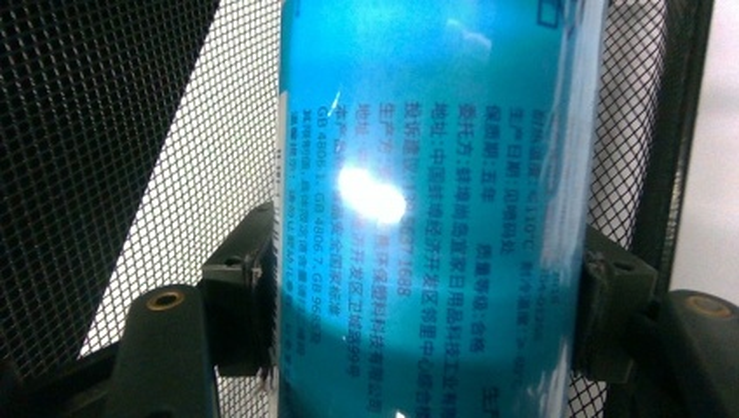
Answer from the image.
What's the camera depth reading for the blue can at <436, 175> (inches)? 2.0 inches
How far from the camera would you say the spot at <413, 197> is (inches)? 2.1 inches
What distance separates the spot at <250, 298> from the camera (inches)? 2.7 inches
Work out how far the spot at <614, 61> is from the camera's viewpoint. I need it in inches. 6.2 inches
